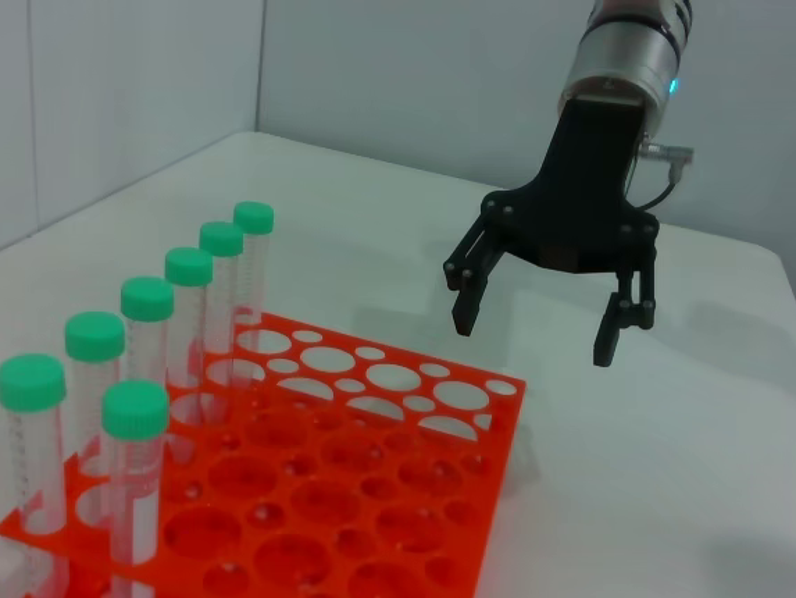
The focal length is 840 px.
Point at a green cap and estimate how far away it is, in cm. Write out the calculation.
Pixel: (29, 378)
Endpoints: (31, 355), (31, 412)
Apparent span = 412 - 355 = 57 px
Real span ≈ 2.0 cm
Depth = focal length * real span / apparent span = 840 * 2.0 / 57 = 29.5 cm
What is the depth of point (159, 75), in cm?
73.1
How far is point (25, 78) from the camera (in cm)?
57.1
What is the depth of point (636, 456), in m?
0.497
